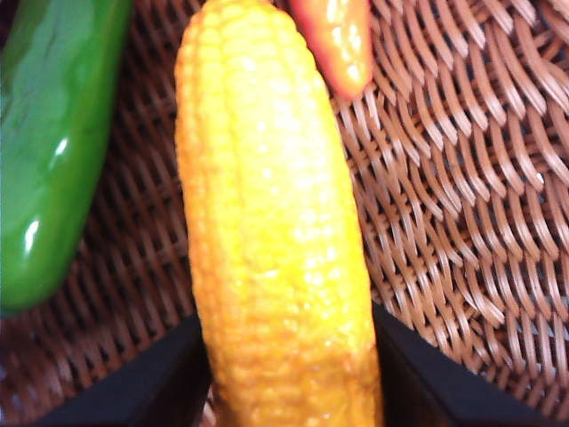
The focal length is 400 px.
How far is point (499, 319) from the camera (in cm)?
13.6
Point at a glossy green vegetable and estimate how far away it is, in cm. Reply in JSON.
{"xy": [53, 150], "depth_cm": 10.2}
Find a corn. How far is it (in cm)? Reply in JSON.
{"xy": [276, 222], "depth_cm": 8.0}
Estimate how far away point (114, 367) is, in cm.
13.4
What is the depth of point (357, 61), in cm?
12.3
